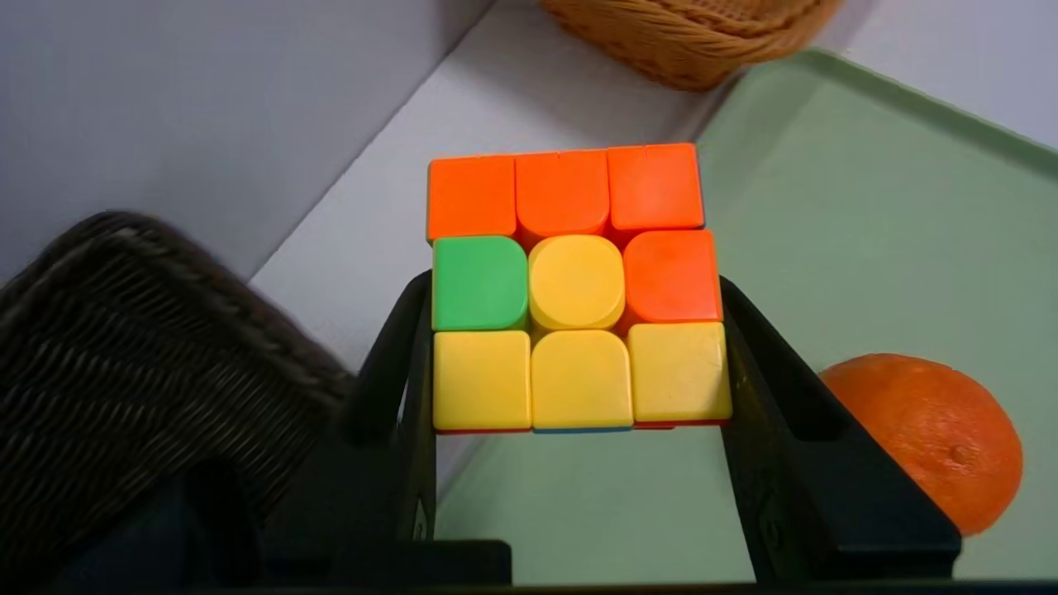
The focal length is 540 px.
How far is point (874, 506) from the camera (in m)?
0.07
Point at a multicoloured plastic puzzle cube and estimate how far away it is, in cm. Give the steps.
Pixel: (579, 311)
Endpoints: (432, 300), (718, 282)
Size in pixels = sqrt((718 - 432)^2 + (300 - 282)^2) = 287 px
Physical size: about 5.9 cm
Depth = focal length * physical size / size in pixels = 540 * 5.9 / 287 = 11.1 cm
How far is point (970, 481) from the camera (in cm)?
18.5
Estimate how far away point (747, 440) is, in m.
0.10
